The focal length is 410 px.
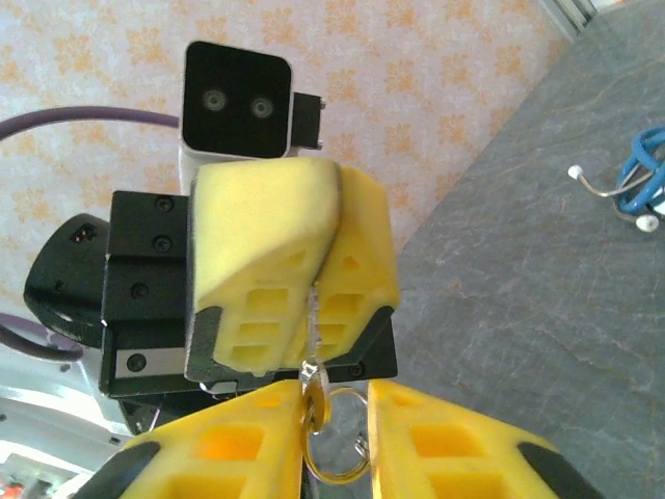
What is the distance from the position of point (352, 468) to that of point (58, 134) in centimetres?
57.9

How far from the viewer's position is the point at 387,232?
0.311 feet

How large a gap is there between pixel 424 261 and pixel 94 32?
0.545 meters

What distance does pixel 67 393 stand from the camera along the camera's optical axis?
26.1cm

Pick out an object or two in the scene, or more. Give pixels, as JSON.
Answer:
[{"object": "thin silvery key", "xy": [312, 355]}]

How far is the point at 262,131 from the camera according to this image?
0.529ft

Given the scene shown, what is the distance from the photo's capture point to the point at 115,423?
257 millimetres

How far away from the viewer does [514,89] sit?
2.209ft

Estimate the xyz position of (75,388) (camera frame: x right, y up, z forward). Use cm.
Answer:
(-16.6, -9.0, 25.6)

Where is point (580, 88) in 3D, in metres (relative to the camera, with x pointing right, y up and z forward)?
(0.305, 0.197, 0.503)

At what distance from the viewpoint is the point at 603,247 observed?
1.105ft

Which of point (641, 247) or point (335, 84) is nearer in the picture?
point (641, 247)

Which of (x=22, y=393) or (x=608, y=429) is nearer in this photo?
(x=608, y=429)

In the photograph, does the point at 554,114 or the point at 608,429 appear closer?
the point at 608,429

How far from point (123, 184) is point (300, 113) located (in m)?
0.524

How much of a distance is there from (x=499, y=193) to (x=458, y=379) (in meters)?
0.247

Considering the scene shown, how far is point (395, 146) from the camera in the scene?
66.2 centimetres

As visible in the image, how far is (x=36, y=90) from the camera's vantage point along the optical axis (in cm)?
55.2
